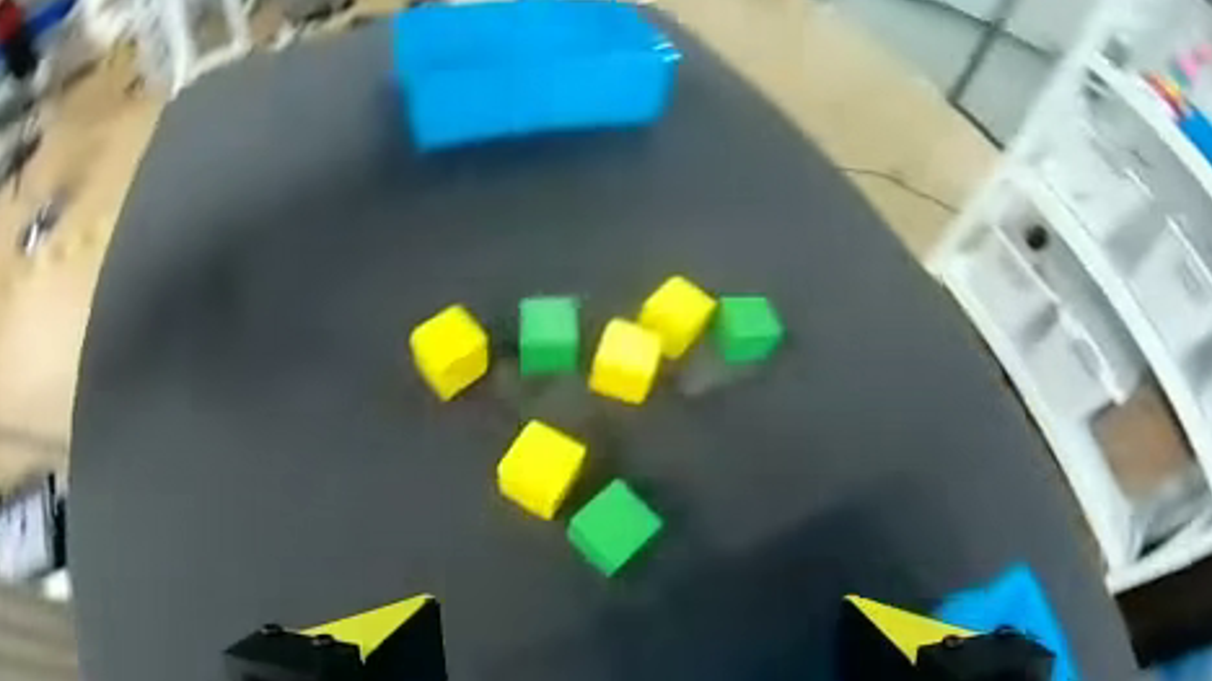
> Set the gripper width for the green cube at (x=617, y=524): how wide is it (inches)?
1.4 inches, roughly.
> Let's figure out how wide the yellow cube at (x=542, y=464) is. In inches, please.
I'd estimate 1.4 inches.
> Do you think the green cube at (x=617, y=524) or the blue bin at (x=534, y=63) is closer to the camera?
The green cube is in front.
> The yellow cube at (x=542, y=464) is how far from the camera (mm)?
Its depth is about 242 millimetres.
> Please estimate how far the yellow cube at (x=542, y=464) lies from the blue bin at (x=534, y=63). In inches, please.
Close to 12.2 inches.
